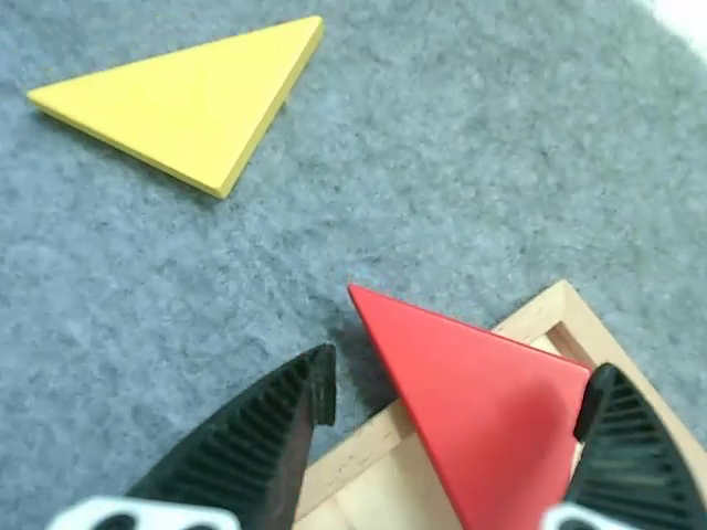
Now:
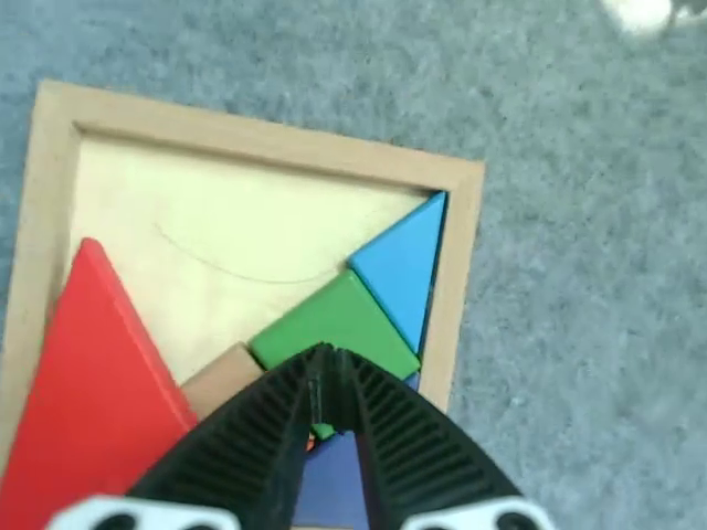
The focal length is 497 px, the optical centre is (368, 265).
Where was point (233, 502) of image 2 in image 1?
on the gripper
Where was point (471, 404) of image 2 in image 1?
out of view
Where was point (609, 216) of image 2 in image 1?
out of view
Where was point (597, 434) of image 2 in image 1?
out of view
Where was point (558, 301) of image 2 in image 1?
out of view
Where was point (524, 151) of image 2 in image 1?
out of view
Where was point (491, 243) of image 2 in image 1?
out of view
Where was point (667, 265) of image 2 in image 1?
out of view
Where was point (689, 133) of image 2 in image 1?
out of view
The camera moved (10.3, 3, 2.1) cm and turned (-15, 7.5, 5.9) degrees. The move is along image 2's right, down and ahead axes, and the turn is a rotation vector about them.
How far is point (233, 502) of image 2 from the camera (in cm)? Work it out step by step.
Same point in image 1: it moves with the camera, so can't triangulate
Depth by eye ≈ 7.9 cm
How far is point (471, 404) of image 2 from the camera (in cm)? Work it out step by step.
Same point in image 1: out of view, so can't triangulate
Depth by eye ≈ 16.1 cm
